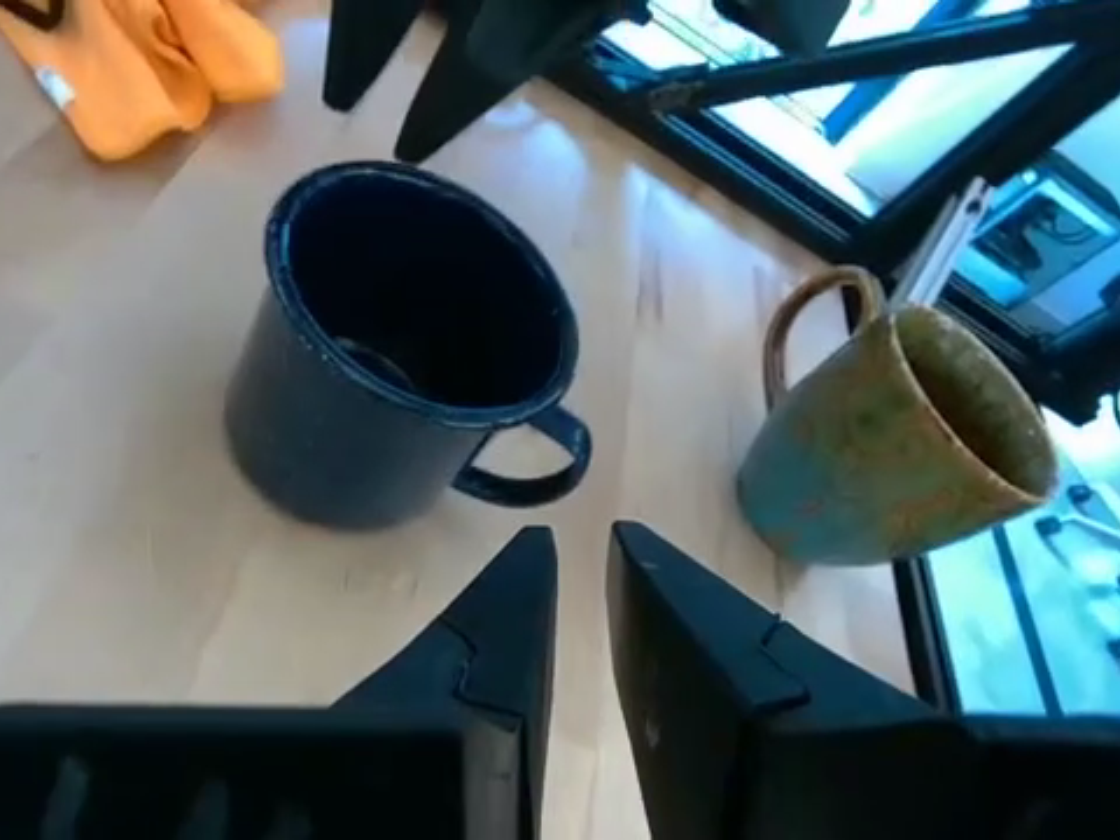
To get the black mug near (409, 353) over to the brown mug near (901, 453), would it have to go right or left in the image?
right
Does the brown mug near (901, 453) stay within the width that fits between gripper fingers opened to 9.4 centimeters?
no
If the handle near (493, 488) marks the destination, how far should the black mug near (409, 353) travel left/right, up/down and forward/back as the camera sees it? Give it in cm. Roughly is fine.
3 centimeters to the right, 5 centimeters down and 1 centimeter back
